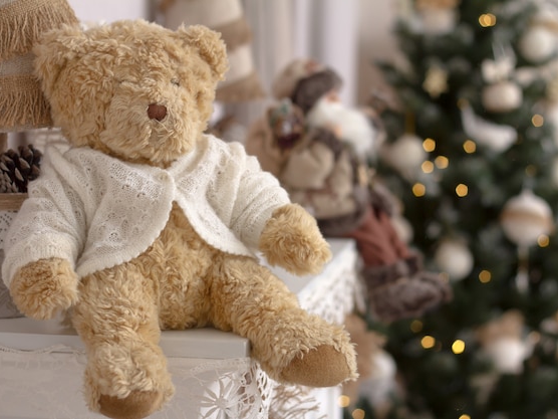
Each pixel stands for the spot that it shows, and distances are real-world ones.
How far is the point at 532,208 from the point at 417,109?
46 centimetres

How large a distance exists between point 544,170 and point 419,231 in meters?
0.44

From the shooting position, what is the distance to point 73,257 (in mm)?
775

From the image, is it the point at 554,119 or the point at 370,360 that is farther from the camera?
the point at 554,119

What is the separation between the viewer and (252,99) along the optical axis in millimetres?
1734

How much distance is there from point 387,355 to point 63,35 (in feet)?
5.91

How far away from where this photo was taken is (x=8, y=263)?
74 centimetres

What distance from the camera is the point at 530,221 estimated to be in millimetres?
2287

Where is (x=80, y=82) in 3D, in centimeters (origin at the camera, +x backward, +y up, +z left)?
(-82, 14, 22)

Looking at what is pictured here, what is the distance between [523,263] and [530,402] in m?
0.44

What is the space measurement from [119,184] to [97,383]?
0.76ft

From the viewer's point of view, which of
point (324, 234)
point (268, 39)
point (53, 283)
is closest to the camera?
point (53, 283)

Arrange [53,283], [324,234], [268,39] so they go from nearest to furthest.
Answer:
[53,283] < [324,234] < [268,39]

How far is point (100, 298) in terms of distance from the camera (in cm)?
76

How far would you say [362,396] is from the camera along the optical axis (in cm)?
237

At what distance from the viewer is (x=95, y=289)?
77 cm

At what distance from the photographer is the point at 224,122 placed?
179 centimetres

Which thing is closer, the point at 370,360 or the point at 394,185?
the point at 370,360

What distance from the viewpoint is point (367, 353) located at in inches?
74.8

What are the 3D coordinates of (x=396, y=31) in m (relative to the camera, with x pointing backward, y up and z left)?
(-2.44, 0.57, -0.38)

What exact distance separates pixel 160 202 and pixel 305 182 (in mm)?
755

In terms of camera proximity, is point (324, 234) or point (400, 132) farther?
point (400, 132)

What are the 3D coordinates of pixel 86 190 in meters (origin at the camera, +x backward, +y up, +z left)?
(-0.82, 0.02, 0.21)
